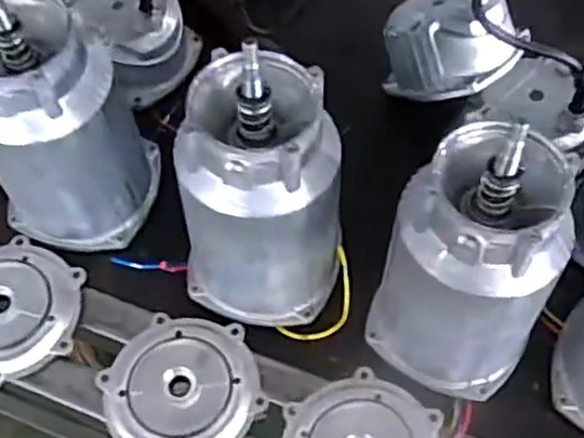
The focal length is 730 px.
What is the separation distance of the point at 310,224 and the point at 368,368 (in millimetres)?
151

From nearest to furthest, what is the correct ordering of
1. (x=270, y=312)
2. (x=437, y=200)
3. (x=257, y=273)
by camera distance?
(x=437, y=200)
(x=257, y=273)
(x=270, y=312)

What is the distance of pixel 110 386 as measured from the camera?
23.80 inches

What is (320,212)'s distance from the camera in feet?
1.744

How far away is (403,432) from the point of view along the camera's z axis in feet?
1.860

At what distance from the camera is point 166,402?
1.944 ft

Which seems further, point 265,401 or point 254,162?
point 265,401

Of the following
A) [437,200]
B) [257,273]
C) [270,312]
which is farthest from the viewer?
[270,312]

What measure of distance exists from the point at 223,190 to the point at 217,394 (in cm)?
18.2

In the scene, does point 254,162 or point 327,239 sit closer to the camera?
point 254,162

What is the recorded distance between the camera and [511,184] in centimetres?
45.7

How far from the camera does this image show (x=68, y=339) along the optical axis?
639mm

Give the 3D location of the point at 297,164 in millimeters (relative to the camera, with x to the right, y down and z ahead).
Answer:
(4, -36, 492)

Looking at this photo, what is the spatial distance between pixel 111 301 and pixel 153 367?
0.084 metres

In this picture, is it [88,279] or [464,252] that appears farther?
[88,279]

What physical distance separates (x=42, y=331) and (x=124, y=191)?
0.140 meters

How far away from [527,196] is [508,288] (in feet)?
0.210

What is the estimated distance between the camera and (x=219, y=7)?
2.622ft

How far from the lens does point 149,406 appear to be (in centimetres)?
59.2

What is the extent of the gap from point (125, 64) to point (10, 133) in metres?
0.220

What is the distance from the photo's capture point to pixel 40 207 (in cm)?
65.0

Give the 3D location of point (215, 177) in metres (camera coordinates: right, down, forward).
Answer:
(-0.052, -0.028, 0.511)

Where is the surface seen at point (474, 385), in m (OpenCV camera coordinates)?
(0.150, 0.137, 0.589)
